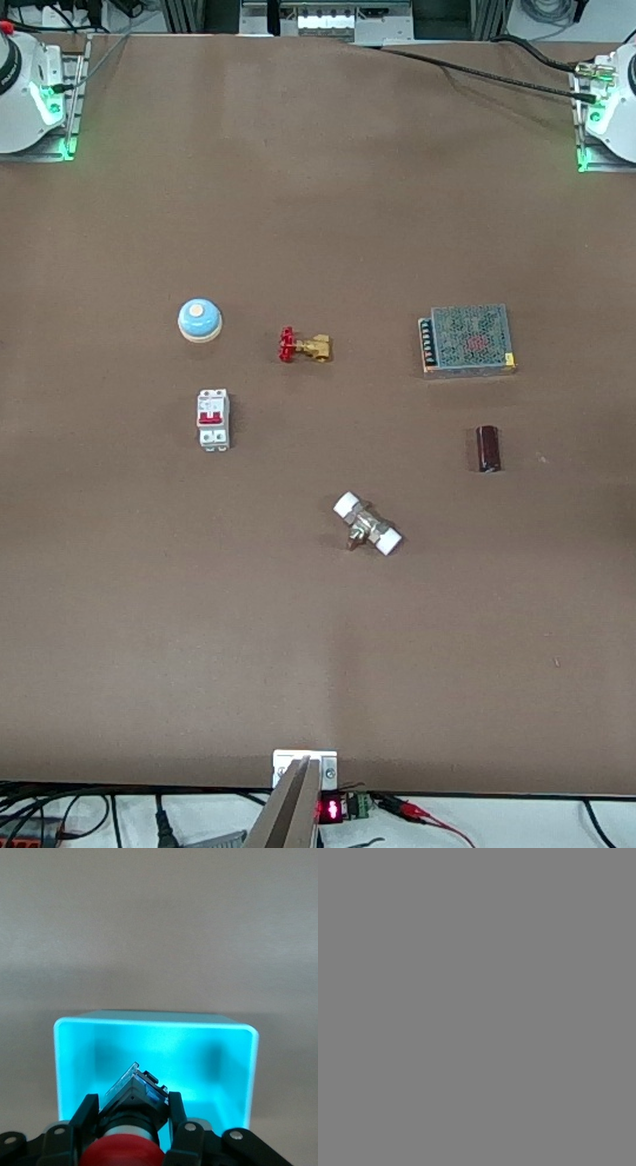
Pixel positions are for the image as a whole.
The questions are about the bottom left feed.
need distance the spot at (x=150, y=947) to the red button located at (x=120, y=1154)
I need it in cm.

18.2 centimeters

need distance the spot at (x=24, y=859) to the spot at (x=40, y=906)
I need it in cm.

4.4 centimeters

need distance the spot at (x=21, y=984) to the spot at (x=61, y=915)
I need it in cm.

7.9 centimeters

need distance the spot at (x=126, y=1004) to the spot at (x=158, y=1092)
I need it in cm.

11.4 centimeters

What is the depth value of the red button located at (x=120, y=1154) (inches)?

3.8 inches

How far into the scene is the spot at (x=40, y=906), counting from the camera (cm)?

23.7 centimeters

